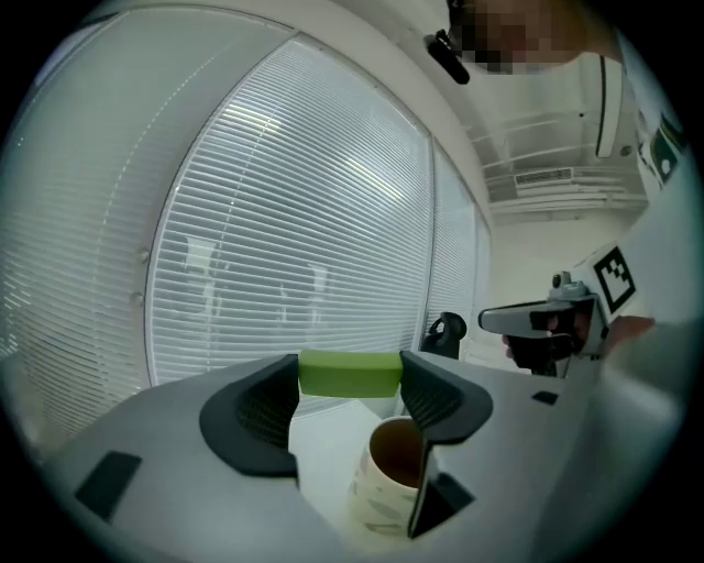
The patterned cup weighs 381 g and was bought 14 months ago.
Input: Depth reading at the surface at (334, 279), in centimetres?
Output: Somewhere near 52.8 cm.
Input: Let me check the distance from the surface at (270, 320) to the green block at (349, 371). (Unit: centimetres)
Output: Estimated: 39.8 cm.
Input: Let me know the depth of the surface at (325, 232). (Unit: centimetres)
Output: I'd estimate 49.8 cm.
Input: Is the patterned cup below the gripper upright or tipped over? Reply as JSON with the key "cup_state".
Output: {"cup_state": "upright"}
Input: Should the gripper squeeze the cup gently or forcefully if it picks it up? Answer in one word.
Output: Gently
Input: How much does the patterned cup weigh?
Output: 381 g
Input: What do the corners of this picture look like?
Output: They are dark, as the fisheye view fades to black at the edges.
